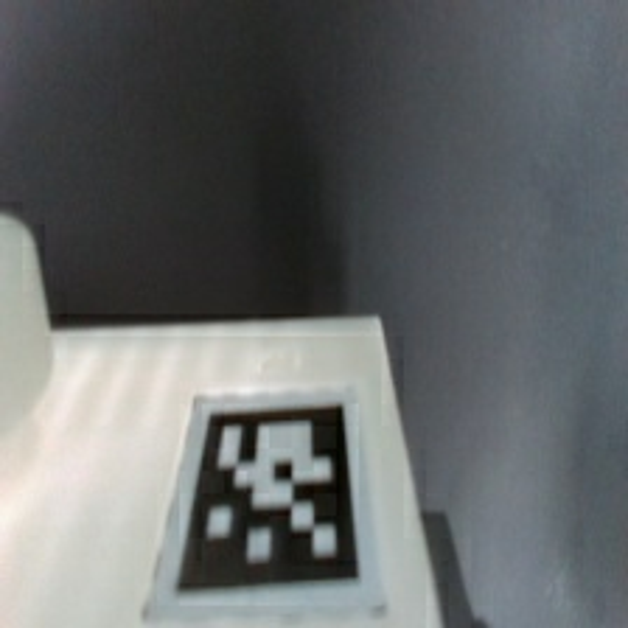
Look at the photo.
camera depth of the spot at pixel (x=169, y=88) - 9 cm
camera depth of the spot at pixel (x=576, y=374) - 10 cm
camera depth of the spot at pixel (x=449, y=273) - 10 cm
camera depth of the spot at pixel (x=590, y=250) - 9 cm
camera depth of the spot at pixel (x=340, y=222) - 9 cm
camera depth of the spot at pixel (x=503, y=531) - 11 cm
